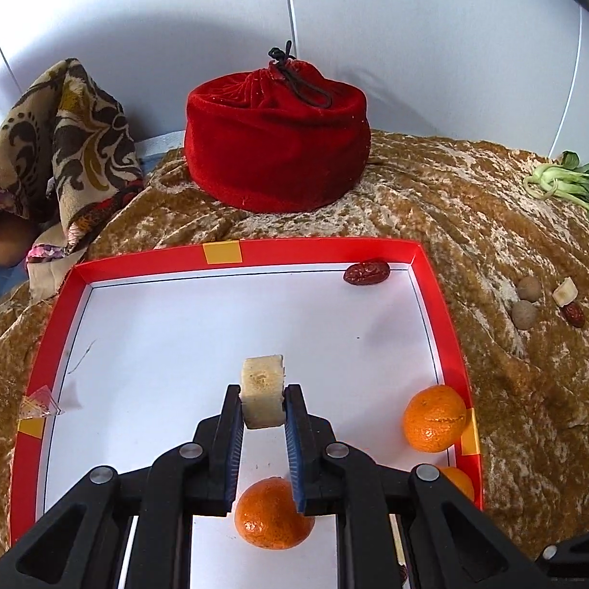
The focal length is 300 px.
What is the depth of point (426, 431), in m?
0.118
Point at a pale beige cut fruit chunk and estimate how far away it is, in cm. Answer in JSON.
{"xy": [262, 379], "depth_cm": 11.1}
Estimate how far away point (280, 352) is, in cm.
17.5
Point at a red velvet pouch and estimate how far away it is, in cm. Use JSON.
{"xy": [278, 138], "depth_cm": 18.3}
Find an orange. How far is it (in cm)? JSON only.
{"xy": [436, 412], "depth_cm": 11.8}
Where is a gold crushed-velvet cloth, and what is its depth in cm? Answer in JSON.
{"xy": [463, 201], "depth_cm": 22.0}
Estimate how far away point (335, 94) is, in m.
0.197
